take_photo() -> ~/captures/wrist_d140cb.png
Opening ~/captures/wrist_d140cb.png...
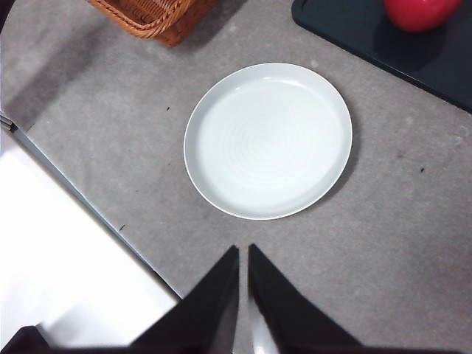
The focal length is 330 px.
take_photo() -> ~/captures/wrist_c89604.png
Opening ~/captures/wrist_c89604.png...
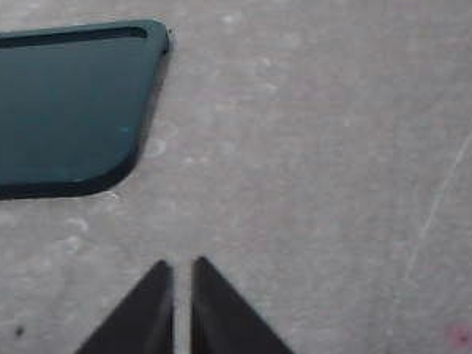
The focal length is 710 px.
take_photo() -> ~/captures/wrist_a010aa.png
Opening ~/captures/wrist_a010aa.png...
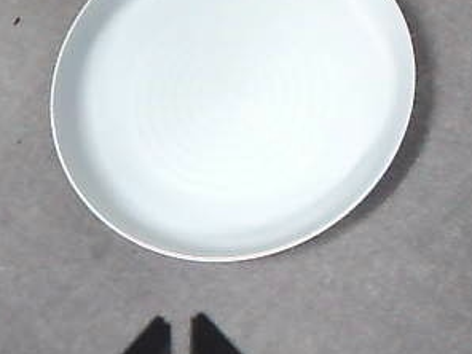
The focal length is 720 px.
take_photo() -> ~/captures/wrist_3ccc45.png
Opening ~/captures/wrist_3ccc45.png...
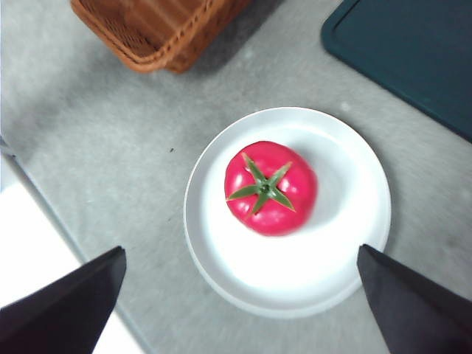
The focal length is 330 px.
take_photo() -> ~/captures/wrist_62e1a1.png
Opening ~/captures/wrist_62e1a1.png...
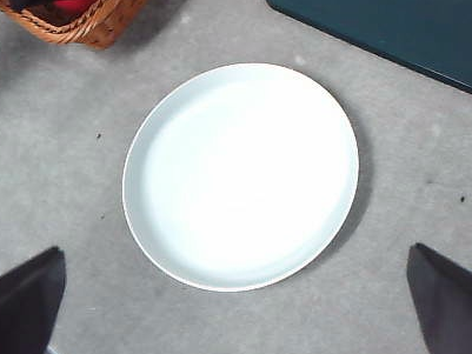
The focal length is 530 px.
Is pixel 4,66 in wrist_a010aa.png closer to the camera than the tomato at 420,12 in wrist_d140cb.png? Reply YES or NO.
NO.
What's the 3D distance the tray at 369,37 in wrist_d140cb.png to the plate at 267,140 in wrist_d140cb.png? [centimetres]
Approx. 16.8cm.
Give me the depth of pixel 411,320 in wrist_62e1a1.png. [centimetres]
Approx. 35.3cm.
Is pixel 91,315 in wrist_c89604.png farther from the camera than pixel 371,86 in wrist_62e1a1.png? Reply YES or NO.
NO.
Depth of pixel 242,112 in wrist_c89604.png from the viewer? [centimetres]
Approx. 37.1cm.
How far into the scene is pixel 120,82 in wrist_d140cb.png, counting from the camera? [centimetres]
Approx. 45.9cm.
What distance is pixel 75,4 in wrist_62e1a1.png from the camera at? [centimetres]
Approx. 48.8cm.
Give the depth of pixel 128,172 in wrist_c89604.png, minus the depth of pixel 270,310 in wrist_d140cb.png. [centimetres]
26.1cm.
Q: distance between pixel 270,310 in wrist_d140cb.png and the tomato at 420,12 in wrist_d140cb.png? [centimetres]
Approx. 35.9cm.
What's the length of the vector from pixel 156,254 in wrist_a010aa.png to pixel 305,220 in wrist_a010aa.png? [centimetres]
Approx. 7.7cm.
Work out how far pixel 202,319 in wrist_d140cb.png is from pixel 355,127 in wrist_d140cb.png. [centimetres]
Approx. 32.4cm.
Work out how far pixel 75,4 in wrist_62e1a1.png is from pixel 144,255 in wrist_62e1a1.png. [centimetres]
Approx. 24.7cm.
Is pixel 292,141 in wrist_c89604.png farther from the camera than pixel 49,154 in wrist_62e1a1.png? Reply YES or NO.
NO.
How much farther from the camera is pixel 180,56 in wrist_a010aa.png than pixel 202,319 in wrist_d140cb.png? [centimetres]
31.1cm.
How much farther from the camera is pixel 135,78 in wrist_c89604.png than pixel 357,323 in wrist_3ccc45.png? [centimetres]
13.2cm.
